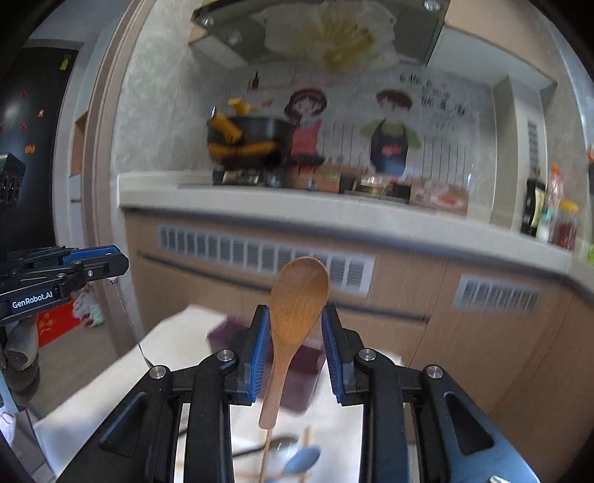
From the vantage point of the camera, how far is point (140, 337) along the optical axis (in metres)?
0.748

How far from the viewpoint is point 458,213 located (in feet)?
2.590

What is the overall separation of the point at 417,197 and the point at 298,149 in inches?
21.92

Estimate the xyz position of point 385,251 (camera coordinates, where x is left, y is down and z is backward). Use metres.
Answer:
(-0.171, -0.001, -0.415)

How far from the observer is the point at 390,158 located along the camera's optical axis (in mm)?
845

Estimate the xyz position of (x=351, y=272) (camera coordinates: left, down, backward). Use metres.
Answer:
(-0.110, 0.041, -0.446)

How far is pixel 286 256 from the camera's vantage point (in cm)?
47.9

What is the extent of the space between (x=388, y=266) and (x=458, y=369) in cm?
35.8

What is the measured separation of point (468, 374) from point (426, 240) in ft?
1.359

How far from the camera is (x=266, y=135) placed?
2.019ft

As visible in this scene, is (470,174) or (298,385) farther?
(470,174)

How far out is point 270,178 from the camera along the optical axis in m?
0.715

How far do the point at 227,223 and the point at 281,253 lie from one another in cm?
14.5

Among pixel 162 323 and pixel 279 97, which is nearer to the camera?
pixel 162 323

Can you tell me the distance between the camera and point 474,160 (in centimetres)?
71.3

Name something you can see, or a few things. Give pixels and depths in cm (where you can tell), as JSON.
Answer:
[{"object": "blue spoon", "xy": [303, 459]}, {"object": "purple bin", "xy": [223, 334], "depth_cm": 36.7}, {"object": "wooden spoon", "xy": [297, 301]}]

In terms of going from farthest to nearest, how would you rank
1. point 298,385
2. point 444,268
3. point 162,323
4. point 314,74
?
point 314,74, point 162,323, point 444,268, point 298,385

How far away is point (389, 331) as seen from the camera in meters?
0.452
